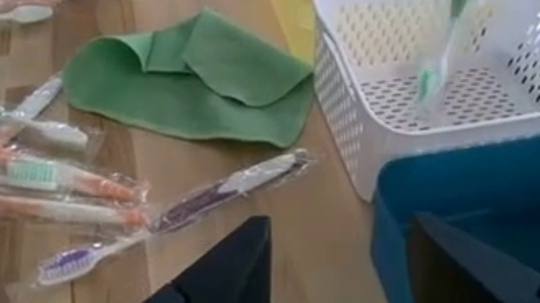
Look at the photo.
(1) How far does the camera sit from the white basket at (x=534, y=53)? Measure in meters.
Solution: 0.413m
(2) closer to camera: the spot at (x=512, y=231) or the spot at (x=395, y=69)?
Solution: the spot at (x=512, y=231)
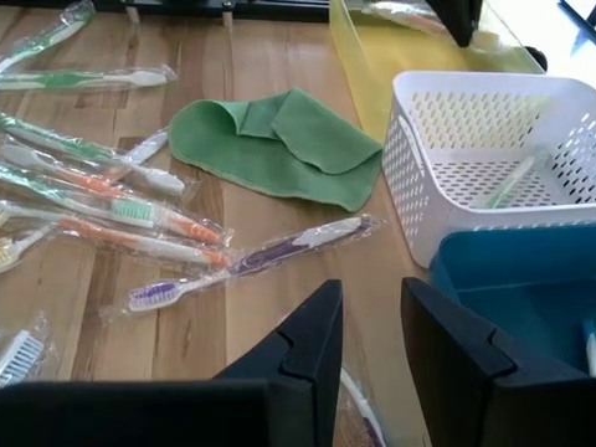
(3) How far does the camera sit from the white basket at (x=518, y=137)? Measure in meters.
Solution: 0.373m
(4) closer to camera: the spot at (x=435, y=402) or the blue bin at (x=555, y=286)?
Solution: the spot at (x=435, y=402)
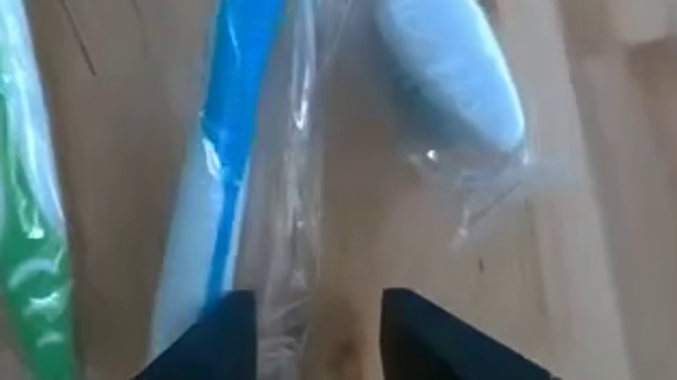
(5) How far does the camera sit from the blue-and-white wrapped toothbrush at (x=233, y=110)? Measure in meters.
Solution: 0.103m
